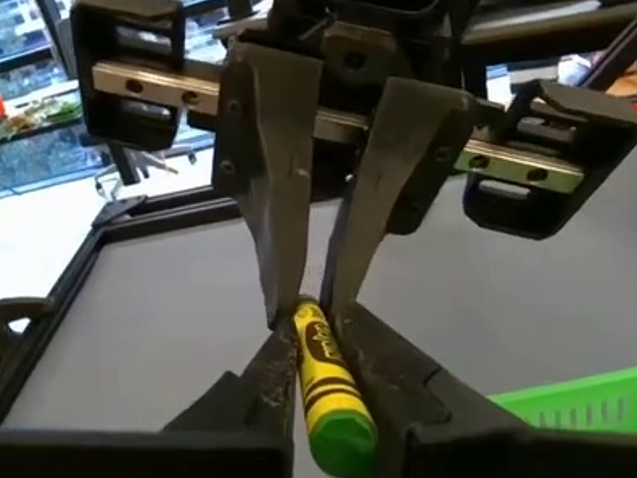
Quick one: depth of the surface at (29, 235)? Roughly is fine. -> 2820mm.
What's the 3D distance the surface at (266, 176) to the surface at (187, 351)? Roughly is fine. -> 296mm.
How far off is the surface at (63, 153) from whoever took this picture? Roughly is fine. -> 3183mm.
Distance of the surface at (26, 356) from the lens? Roughly is fine. -> 421mm.
the surface at (187, 351) or the surface at (42, 84) nearer to camera -> The surface at (187, 351).
